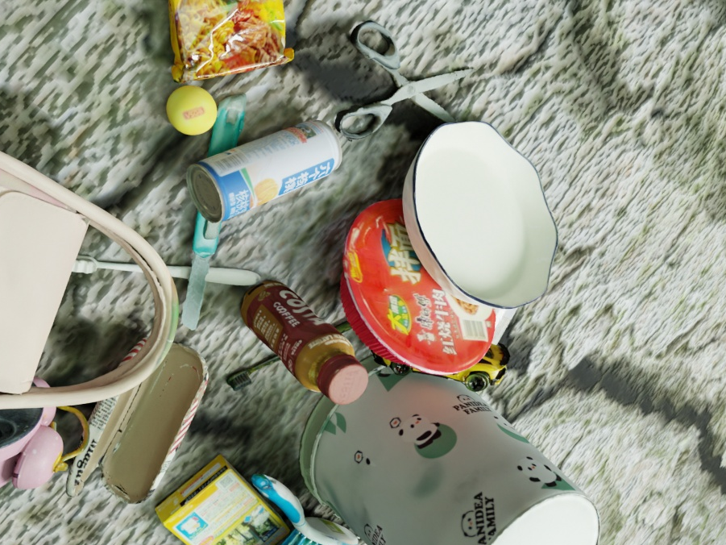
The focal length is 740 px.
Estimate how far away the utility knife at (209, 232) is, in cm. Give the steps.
Opposite edges: (233, 94), (188, 329)
Physical size across the line of sight ≈ 21.6 cm
Apparent size = √((233 - 188)² + (329 - 94)²) = 239 px
Distance = focal length × physical size / apparent size = 740 × 21.6 / 239 = 66.9 cm
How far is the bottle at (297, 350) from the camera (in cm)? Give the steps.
Opposite edges: (251, 288), (360, 397)
Physical size across the line of sight ≈ 14.3 cm
Apparent size = √((360 - 251)² + (397 - 288)²) = 154 px
Distance = focal length × physical size / apparent size = 740 × 14.3 / 154 = 68.7 cm
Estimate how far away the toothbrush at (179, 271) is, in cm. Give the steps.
Opposite edges: (75, 264), (261, 278)
Physical size across the line of sight ≈ 17.0 cm
Apparent size = √((261 - 75)² + (278 - 264)²) = 187 px
Distance = focal length × physical size / apparent size = 740 × 17.0 / 187 = 67.3 cm
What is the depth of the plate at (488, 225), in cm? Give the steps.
Opposite edges: (481, 122), (482, 304)
Physical size across the line of sight ≈ 19.2 cm
Apparent size = √((482 - 481)² + (304 - 122)²) = 182 px
Distance = focal length × physical size / apparent size = 740 × 19.2 / 182 = 78.1 cm
